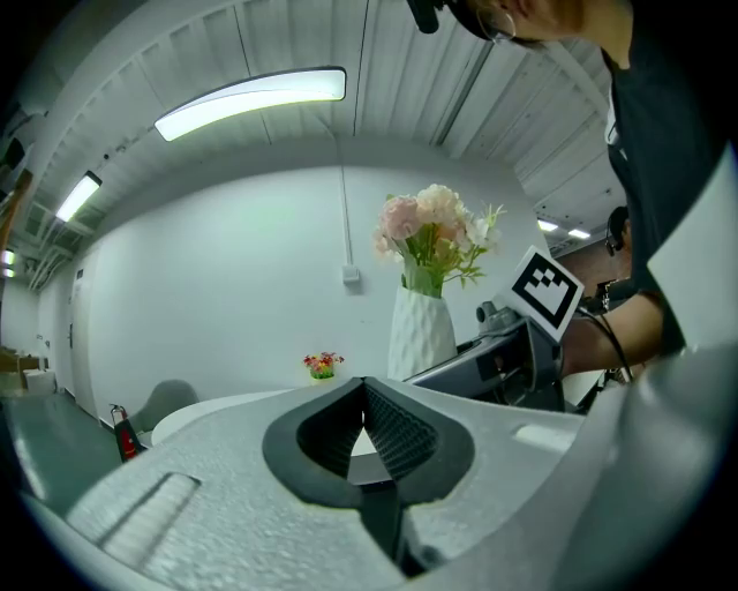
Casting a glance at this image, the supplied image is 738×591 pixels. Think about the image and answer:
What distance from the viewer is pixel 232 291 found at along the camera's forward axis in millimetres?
867

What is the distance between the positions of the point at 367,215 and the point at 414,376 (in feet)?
3.56

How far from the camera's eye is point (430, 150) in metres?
1.28

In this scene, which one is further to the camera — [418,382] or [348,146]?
[348,146]

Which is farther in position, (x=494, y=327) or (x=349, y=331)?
(x=349, y=331)

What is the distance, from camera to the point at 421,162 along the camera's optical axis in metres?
1.23

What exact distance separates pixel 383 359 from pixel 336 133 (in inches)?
69.20

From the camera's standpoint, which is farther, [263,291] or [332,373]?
[263,291]

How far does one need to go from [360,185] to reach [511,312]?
1.26 metres

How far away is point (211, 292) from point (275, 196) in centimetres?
74.4

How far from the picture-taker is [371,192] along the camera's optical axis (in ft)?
3.61

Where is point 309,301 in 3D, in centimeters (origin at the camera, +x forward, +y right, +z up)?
(91.2, -31.2, -4.2)

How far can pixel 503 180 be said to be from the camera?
1.36m

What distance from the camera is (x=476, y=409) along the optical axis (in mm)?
65

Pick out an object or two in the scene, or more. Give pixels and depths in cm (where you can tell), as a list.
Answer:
- table (193, 417)
- vase (421, 336): 16.9 cm

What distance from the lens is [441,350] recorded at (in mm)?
164

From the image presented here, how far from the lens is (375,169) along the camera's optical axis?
3.767ft

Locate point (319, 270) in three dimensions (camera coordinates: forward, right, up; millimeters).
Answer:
(951, -266, 132)
